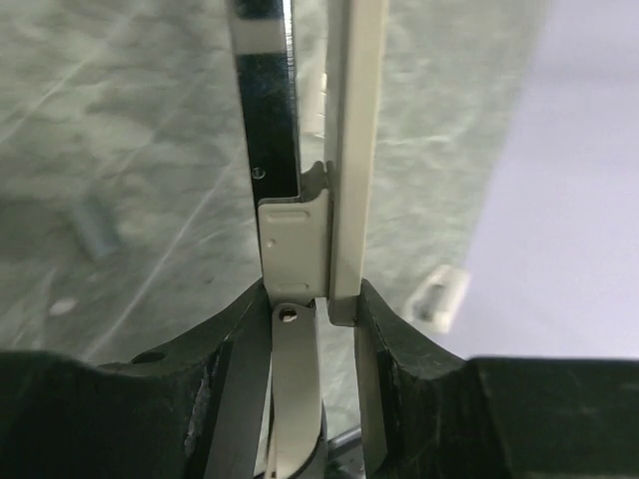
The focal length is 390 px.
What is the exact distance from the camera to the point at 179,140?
17.4 centimetres

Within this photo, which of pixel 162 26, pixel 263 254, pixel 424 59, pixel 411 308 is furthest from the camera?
pixel 411 308

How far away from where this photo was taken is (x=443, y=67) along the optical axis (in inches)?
14.09

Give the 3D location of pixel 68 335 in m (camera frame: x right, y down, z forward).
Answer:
(-0.106, 0.040, 0.159)

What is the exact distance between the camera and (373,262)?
35.4cm

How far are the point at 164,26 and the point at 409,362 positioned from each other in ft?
0.52

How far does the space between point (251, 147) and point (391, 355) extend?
0.205ft

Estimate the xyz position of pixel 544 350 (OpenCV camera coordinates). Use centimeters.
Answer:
(30.2, 15.7, 53.9)

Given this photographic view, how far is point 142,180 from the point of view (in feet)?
0.55

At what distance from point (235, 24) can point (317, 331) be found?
96 millimetres

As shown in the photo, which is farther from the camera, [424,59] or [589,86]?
[589,86]

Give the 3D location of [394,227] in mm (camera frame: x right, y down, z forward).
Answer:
(64, -10, 369)

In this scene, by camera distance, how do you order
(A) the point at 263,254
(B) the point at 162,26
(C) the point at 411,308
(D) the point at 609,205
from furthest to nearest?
(D) the point at 609,205 > (C) the point at 411,308 > (B) the point at 162,26 > (A) the point at 263,254

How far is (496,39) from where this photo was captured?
1.458ft

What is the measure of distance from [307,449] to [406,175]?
0.26 meters

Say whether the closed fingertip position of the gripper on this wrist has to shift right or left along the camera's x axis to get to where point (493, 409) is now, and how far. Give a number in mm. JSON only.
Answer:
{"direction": "right", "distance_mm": 19}

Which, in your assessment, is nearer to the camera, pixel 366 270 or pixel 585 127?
pixel 366 270

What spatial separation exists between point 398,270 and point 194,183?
263 mm

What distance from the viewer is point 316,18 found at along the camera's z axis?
21.8cm

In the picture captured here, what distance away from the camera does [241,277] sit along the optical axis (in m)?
0.23

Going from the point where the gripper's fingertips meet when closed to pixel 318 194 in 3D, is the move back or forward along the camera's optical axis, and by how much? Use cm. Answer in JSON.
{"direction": "back", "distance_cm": 3.8}

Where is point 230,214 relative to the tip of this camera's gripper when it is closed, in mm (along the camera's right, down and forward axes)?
(-46, -31, 60)

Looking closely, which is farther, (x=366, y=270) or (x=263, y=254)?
(x=366, y=270)

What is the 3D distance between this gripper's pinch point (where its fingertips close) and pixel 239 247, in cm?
8.5

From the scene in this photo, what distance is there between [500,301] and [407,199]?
0.989ft

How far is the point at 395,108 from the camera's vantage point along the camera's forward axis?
1.021ft

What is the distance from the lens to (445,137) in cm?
40.4
